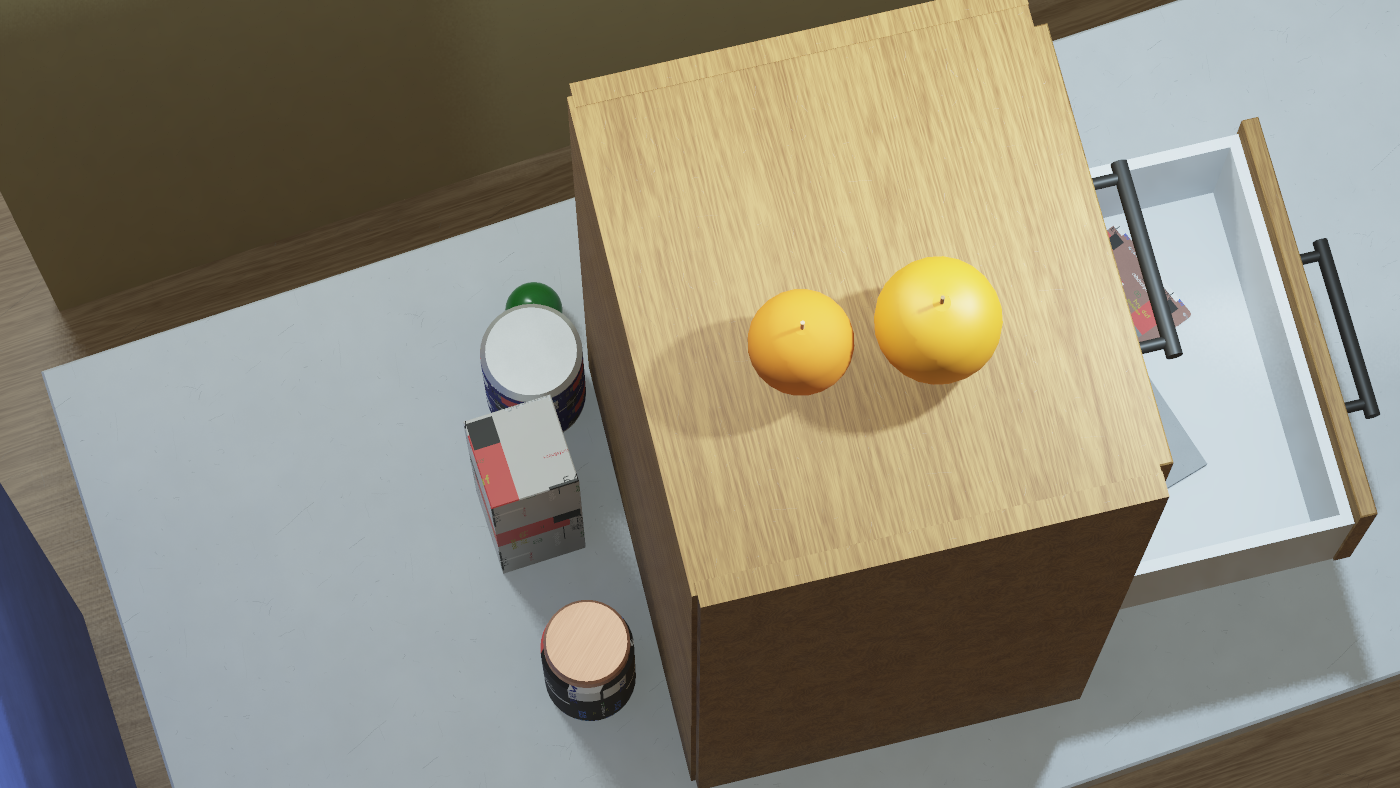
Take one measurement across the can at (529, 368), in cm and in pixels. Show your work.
Physical size ≈ 7.2 cm
Endpoints: (482, 373), (583, 364)
Size in the image = √((583 - 482)² + (373 - 364)²) = 101 px
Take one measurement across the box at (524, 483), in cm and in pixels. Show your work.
Physical size ≈ 6.8 cm
Endpoints: (479, 498), (574, 468)
Size in the image = √((574 - 479)² + (498 - 468)²) = 100 px
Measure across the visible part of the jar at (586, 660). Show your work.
Physical size ≈ 6.4 cm
Endpoints: (542, 664), (634, 656)
Size in the image = √((634 - 542)² + (664 - 656)²) = 92 px
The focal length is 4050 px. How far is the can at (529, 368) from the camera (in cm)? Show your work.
Depth = focal length · physical size / size in the image = 4050 · 7.2 / 101 = 288.7 cm
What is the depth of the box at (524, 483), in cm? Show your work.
Depth = focal length · physical size / size in the image = 4050 · 6.8 / 100 = 275.4 cm
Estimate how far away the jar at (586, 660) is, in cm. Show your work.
Depth = focal length · physical size / size in the image = 4050 · 6.4 / 92 = 281.7 cm
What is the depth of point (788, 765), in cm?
292.6
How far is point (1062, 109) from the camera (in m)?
2.493
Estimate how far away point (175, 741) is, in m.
2.943
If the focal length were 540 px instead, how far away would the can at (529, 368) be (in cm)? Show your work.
Depth = focal length · physical size / size in the image = 540 · 7.2 / 101 = 38.5 cm
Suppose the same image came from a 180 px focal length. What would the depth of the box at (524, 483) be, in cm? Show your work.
Depth = focal length · physical size / size in the image = 180 · 6.8 / 100 = 12.2 cm
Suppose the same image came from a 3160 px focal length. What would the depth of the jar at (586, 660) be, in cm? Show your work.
Depth = focal length · physical size / size in the image = 3160 · 6.4 / 92 = 219.8 cm
